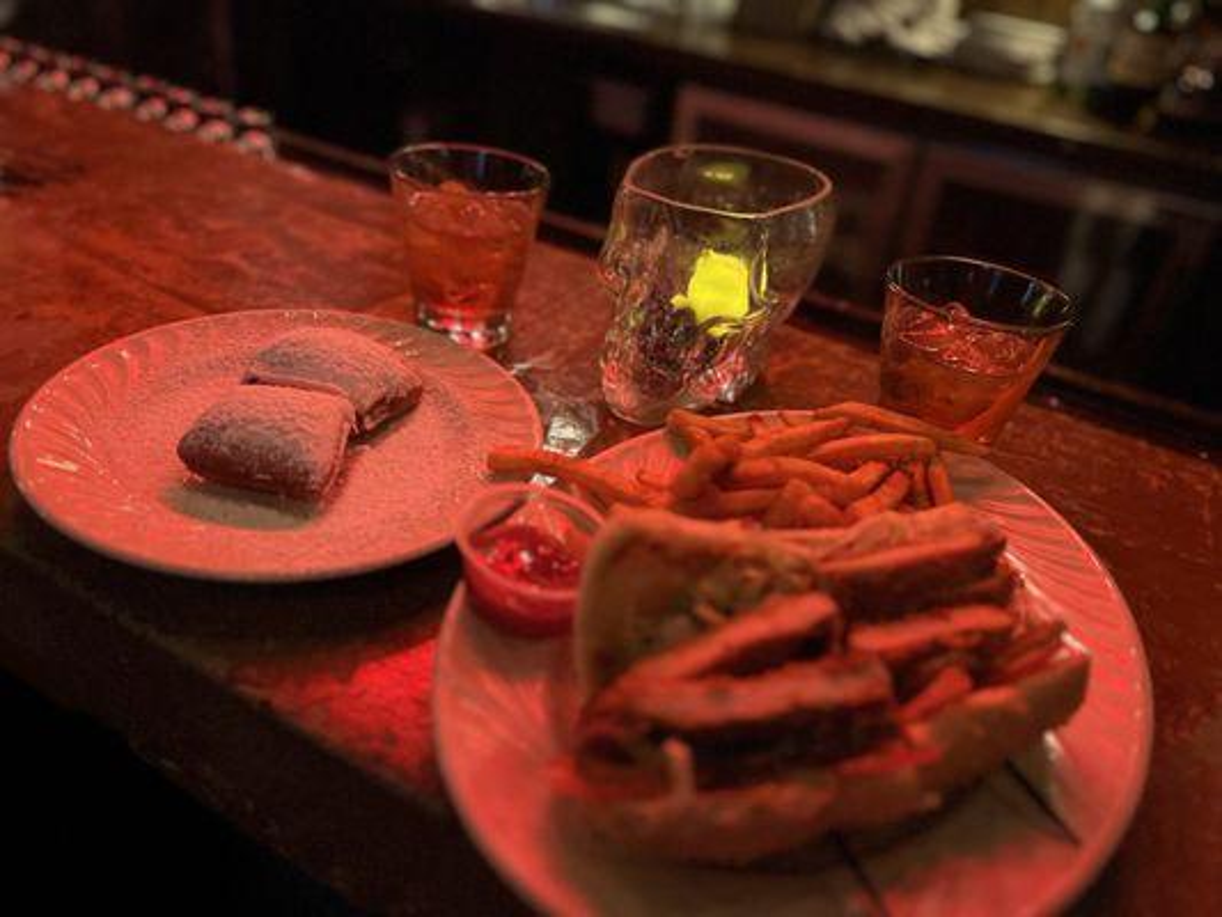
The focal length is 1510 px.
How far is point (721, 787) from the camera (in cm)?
45.4
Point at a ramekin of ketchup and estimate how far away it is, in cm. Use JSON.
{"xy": [526, 555], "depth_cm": 53.6}
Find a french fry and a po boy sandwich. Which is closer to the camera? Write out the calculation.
French fry: pixel (899, 425), depth ≈ 63.0 cm
Po boy sandwich: pixel (801, 679), depth ≈ 46.4 cm
Depths: 46.4 < 63.0
Closer: po boy sandwich
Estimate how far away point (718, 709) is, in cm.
45.2
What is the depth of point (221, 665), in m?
0.528
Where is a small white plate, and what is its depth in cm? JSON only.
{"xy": [235, 530], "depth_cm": 56.3}
